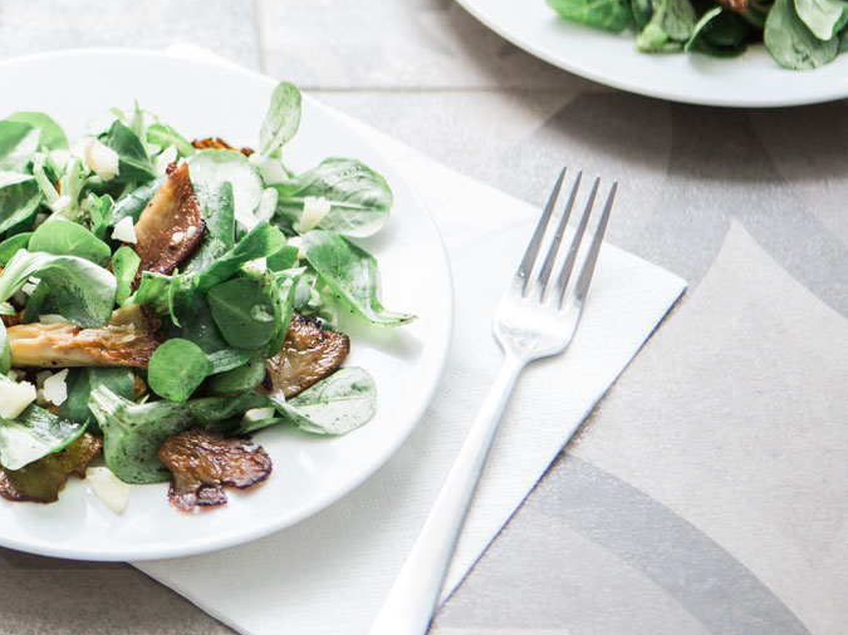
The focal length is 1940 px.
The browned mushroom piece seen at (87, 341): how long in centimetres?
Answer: 5.1 centimetres
